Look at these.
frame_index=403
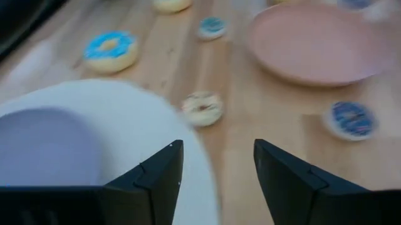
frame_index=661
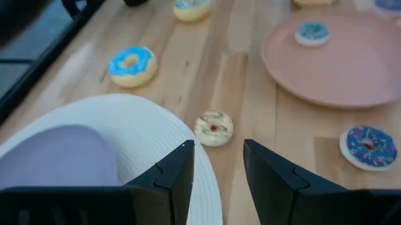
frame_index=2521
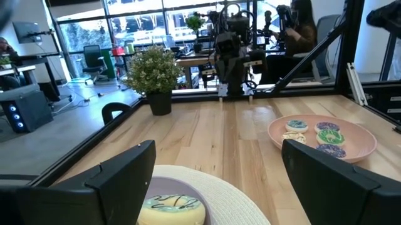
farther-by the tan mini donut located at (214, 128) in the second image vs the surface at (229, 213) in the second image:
4 cm
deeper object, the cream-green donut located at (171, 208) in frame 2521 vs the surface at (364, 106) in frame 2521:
the surface at (364, 106) in frame 2521
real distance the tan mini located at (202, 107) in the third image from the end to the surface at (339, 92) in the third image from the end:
18 cm
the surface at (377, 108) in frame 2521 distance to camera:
69 cm
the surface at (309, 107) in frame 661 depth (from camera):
26 cm
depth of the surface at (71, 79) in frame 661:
38 cm
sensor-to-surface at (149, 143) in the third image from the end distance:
23 cm
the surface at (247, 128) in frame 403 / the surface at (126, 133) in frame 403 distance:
14 cm
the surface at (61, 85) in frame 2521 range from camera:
408 cm
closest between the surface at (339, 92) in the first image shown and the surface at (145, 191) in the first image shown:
the surface at (145, 191) in the first image shown
